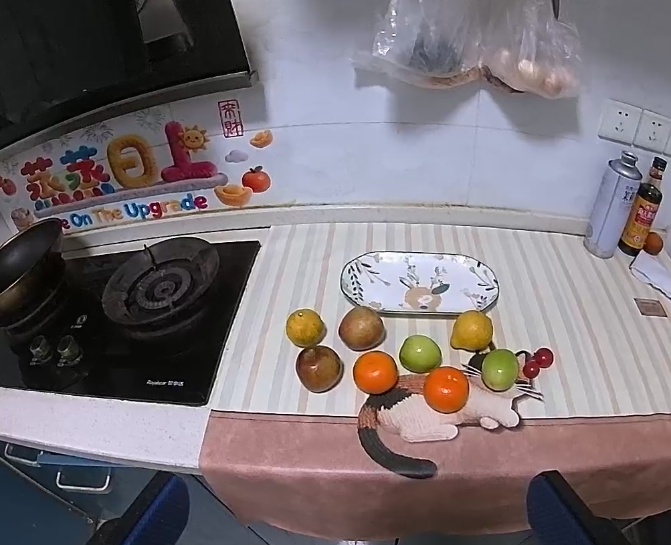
Would you say the surface at (x=448, y=416) is behind the surface at (x=555, y=216), depth-wise, from the camera's view? Return JSON.
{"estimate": false}
distance camera the surface at (x=439, y=71)
I need it in metres. No need to be exact. Return JSON.
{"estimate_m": 0.59}
I want to know how far the surface at (x=560, y=66) is from the camera. I need it in metres. No need to be exact. Return JSON.
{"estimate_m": 0.54}
How much distance separates the camera from the surface at (x=574, y=376)? I need it in metres. No need to be exact. Return JSON.
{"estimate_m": 0.56}
what is distance of the surface at (x=259, y=311) to the camera
I need it in metres. No need to be exact. Return JSON.
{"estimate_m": 0.71}
what is distance of the surface at (x=354, y=176) to the camera
I need it in metres. No need to be exact. Return JSON.
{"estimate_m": 0.84}
how far away is the surface at (x=560, y=66) from the surface at (x=574, y=376)
I need it in metres. No need to be exact. Return JSON.
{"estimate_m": 0.51}
